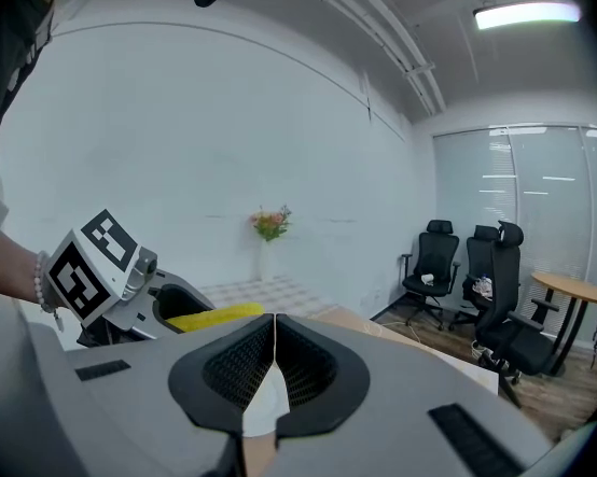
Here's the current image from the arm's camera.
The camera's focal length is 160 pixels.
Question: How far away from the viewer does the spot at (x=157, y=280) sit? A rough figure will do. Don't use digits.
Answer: Sixteen centimetres.

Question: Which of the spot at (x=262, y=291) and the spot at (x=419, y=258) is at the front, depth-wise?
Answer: The spot at (x=262, y=291).

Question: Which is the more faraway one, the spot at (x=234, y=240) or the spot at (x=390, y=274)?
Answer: The spot at (x=390, y=274).

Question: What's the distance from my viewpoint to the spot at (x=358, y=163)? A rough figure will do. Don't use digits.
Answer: One hundred fourteen centimetres.

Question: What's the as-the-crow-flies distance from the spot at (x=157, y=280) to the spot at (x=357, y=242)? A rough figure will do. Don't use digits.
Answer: One hundred twenty-three centimetres.

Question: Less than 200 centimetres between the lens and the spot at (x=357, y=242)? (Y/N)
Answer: Y.

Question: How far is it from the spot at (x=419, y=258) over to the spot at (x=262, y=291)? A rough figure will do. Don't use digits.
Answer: One hundred ninety-seven centimetres.

